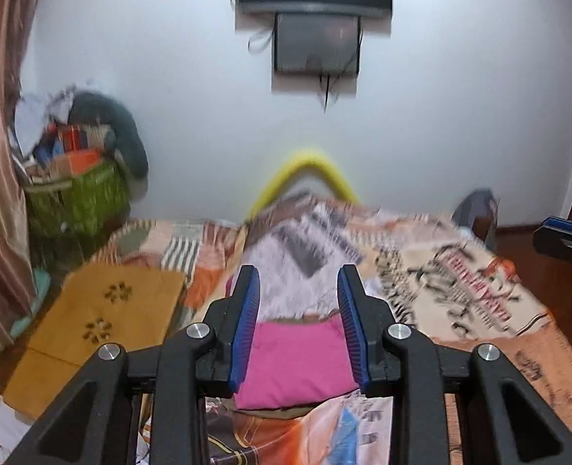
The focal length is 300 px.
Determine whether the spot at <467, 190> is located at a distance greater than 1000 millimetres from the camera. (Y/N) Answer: Y
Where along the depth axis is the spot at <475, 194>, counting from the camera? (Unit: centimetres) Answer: Around 150.5 centimetres.
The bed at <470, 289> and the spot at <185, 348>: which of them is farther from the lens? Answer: The bed at <470, 289> is deeper.
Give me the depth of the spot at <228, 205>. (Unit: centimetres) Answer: Roughly 162.9 centimetres.
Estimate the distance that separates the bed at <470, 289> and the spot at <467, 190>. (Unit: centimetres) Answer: Straight line: 127.4 centimetres.
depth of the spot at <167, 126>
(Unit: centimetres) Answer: The camera is 141.1 centimetres from the spot at <167, 126>.
